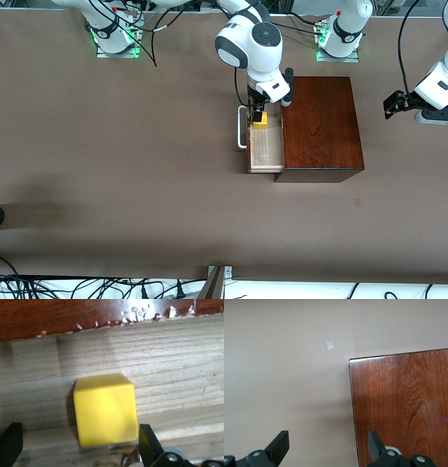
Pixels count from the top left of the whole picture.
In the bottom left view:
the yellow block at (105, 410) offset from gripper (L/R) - 1.9 cm to the right
